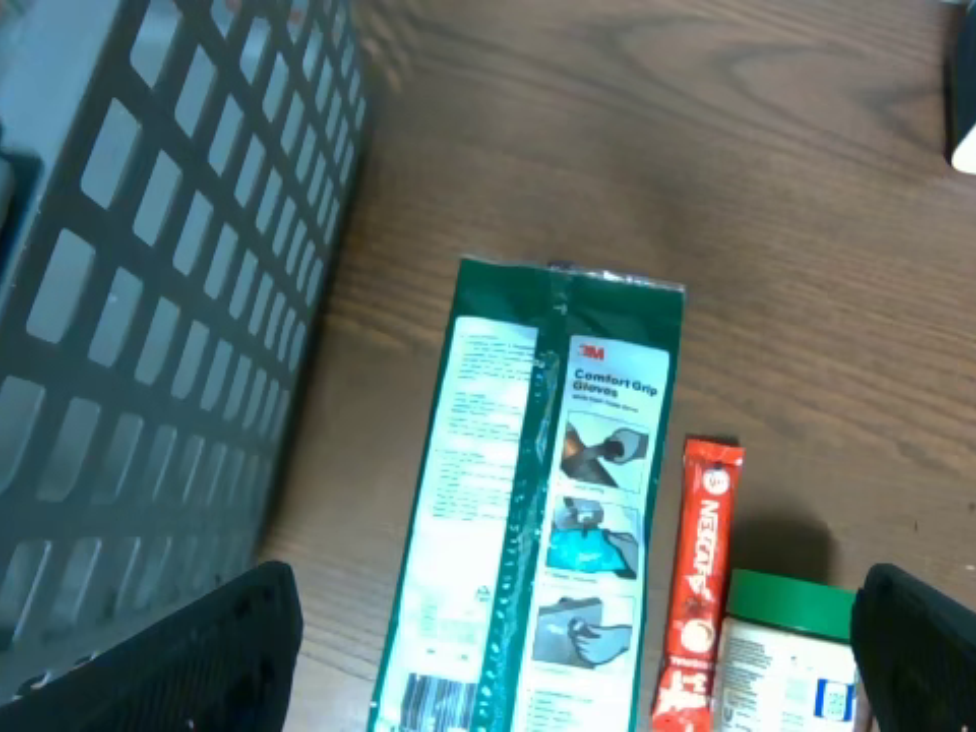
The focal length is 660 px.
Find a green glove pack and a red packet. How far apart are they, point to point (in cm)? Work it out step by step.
Green glove pack: pixel (515, 633), depth ≈ 34.3 cm
Red packet: pixel (714, 460), depth ≈ 37.9 cm
Difference in the image plane ≈ 14.0 cm
Depth difference = 37.9 - 34.3 = 3.6 cm
Total distance = √(difference in the image plane² + depth difference²) = √(14.0² + 3.6²) = 14.5 cm
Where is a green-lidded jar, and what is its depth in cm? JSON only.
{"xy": [785, 663], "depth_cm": 30.0}
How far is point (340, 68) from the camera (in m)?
0.336
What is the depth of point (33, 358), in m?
0.146
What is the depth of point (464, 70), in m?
0.447
